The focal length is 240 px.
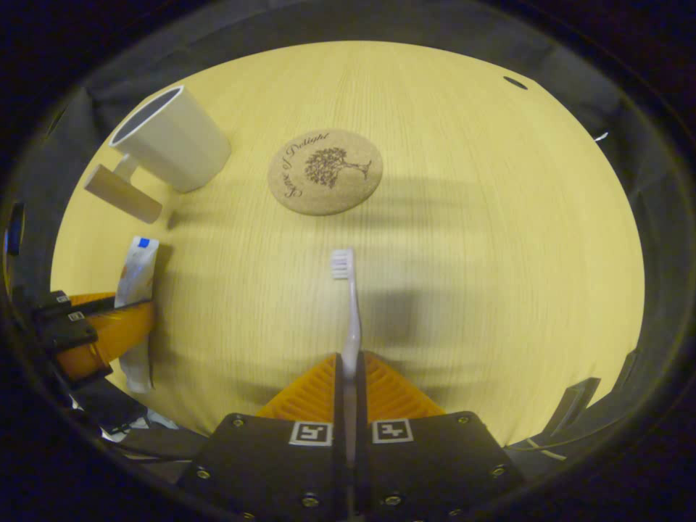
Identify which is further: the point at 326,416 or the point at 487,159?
the point at 487,159

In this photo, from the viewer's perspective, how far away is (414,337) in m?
0.147

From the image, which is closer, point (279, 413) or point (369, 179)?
point (279, 413)

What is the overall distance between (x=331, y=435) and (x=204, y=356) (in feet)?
0.475

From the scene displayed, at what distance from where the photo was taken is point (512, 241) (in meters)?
0.154

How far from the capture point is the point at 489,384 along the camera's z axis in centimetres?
13.4

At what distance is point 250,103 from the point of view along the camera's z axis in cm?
21.0

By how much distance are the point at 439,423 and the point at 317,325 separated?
107mm

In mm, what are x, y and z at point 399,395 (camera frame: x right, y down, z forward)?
(25, 75, 95)

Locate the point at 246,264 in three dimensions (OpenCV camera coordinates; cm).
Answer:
(-7.6, 0.3, 16.4)

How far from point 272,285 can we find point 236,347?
0.063 meters

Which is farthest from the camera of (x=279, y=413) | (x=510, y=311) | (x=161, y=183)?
(x=161, y=183)

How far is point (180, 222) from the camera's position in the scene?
0.176m

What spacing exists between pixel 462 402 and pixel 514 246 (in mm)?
146

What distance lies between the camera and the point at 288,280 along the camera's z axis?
0.524 feet

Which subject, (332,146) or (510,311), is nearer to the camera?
(510,311)

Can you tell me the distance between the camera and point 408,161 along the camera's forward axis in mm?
174

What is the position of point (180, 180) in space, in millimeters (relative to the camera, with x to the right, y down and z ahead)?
(-150, -83, 158)

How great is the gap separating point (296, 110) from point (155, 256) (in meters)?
0.216

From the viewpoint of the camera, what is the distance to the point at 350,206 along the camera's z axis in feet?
0.545

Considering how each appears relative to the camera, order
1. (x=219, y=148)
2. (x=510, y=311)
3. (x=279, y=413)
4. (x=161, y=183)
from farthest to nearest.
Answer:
(x=161, y=183), (x=219, y=148), (x=510, y=311), (x=279, y=413)

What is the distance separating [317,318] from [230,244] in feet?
0.308

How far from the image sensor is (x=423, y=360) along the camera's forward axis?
143 mm
